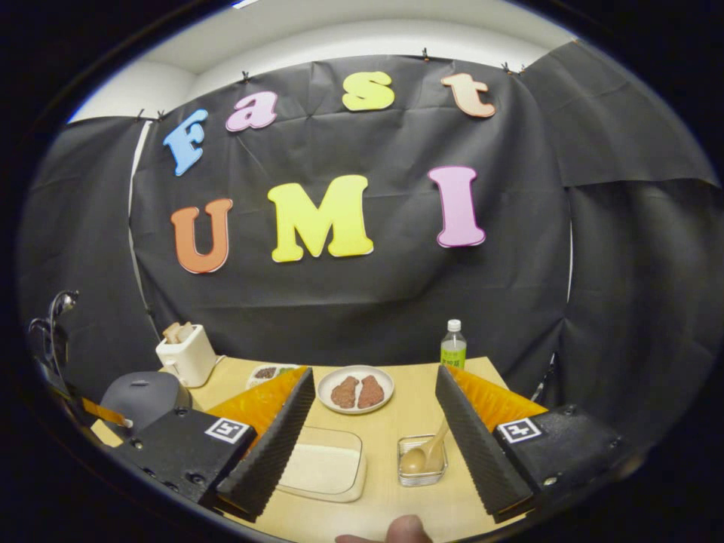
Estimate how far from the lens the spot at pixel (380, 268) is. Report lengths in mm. 777 mm
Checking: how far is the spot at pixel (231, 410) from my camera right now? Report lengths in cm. 7.8 cm
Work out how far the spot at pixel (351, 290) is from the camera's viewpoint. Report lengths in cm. 79.3 cm
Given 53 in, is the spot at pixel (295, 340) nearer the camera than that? yes
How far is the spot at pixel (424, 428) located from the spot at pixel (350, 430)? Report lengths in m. 0.162 m
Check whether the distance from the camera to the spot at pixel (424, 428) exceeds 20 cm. yes
